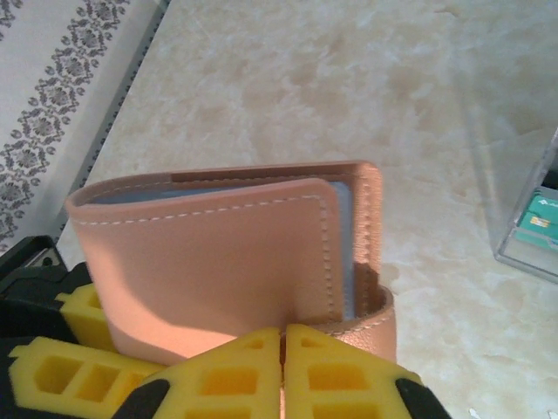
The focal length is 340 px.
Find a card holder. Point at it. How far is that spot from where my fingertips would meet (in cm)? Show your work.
Where the fingertips would meet: pixel (281, 342), depth ≈ 9.3 cm
Card holder: pixel (202, 257), depth ≈ 8.1 cm
Ahead = object depth - fingertip depth = 8.1 - 9.3 = -1.2 cm
Right of the fingertips ≈ -1.9 cm
Down from the fingertips ≈ -2.5 cm
Distance = √(ahead² + right² + down²) = √((-1.2)² + (-1.9)² + (-2.5)²) = 3.4 cm
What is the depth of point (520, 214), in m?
0.287
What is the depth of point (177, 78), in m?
0.566
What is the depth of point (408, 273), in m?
0.317
